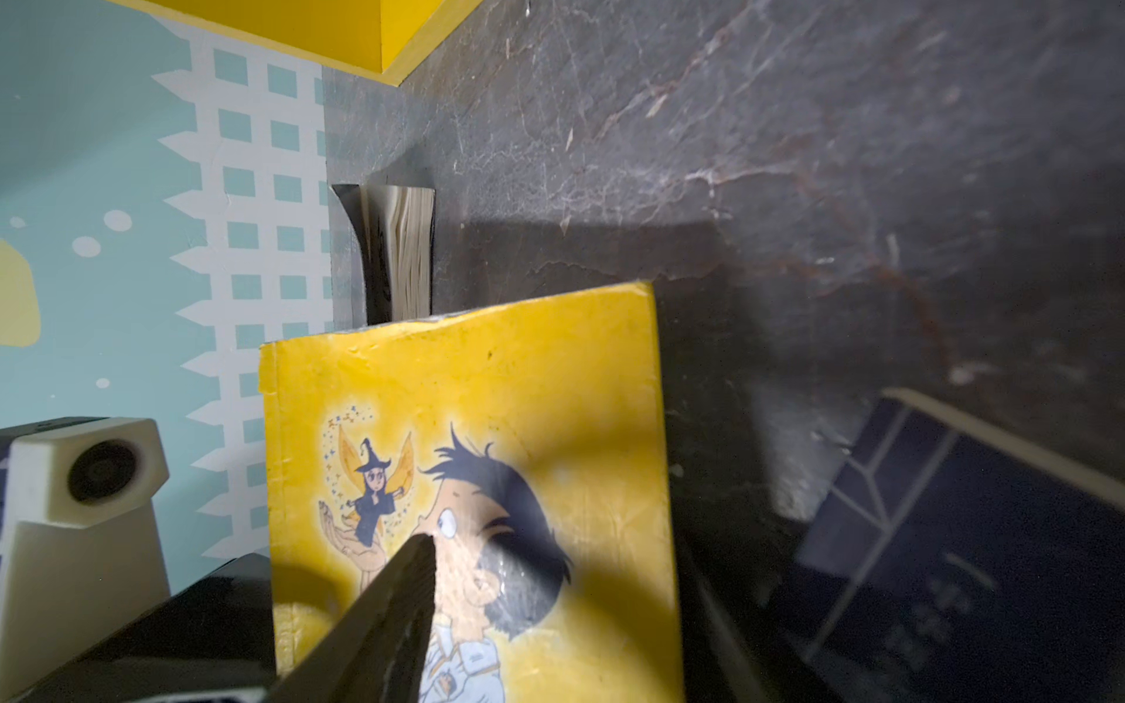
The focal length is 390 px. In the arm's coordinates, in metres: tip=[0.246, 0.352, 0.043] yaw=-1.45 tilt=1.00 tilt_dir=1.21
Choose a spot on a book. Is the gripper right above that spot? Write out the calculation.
Book: pixel (474, 428)
Spot straight below the gripper: (548, 561)
Offset right in the image ≈ -0.019 m
Offset up in the image ≈ 0.028 m
Image right, in the arm's axes = (cos(yaw), sin(yaw)) = (cos(-1.45), sin(-1.45)) = (0.121, -0.993)
Image up, in the arm's axes = (-sin(yaw), cos(yaw)) = (0.993, 0.121)
Move = offset right * image right + offset up * image up = -0.019 * (0.121, -0.993) + 0.028 * (0.993, 0.121) = (0.026, 0.022) m
Goal = tip + move = (0.246, 0.352) + (0.026, 0.022) = (0.272, 0.374) m
Length of the move = sqrt(0.026^2 + 0.022^2) = 0.034 m
Lined up (within 0.02 m)? 0.034 >= 0.02, so no
